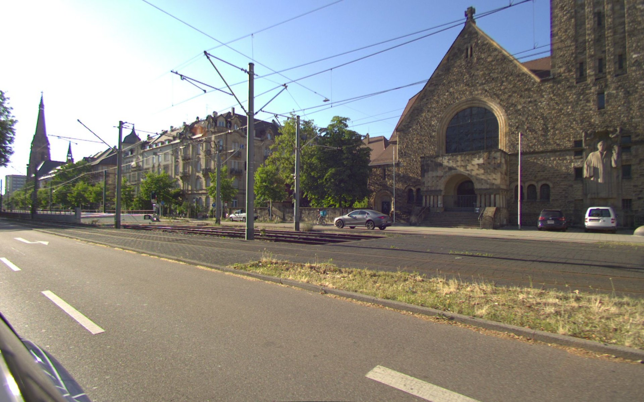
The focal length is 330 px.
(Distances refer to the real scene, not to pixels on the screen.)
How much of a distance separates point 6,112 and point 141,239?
5872 centimetres

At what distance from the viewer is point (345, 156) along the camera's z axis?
121 feet

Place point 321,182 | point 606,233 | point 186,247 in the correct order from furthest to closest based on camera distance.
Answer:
point 321,182
point 606,233
point 186,247

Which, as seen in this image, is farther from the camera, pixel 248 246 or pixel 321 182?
pixel 321 182

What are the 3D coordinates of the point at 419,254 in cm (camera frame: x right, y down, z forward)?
(300, 154, 975)

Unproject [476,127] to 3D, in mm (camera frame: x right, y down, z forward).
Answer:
(16615, -7343, 34823)

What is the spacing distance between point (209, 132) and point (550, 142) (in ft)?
182

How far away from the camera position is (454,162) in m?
32.0

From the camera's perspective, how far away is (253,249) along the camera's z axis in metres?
10.7

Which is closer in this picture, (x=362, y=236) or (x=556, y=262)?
(x=556, y=262)

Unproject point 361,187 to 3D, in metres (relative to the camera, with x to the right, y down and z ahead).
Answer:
(5.33, -1.45, 40.38)

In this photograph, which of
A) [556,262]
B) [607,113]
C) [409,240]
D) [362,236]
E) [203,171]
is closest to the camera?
[556,262]

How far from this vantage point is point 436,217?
1266 inches

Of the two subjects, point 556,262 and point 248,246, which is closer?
point 556,262

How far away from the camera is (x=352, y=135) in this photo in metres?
39.1

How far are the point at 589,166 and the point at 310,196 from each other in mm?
25812

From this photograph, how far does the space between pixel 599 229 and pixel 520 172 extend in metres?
6.38

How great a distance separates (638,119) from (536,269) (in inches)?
1139

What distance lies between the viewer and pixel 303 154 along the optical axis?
46.2 meters

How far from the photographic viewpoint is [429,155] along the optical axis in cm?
3730

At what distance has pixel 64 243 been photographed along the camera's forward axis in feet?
45.2

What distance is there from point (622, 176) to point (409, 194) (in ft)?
60.6

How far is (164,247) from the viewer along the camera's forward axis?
1131cm
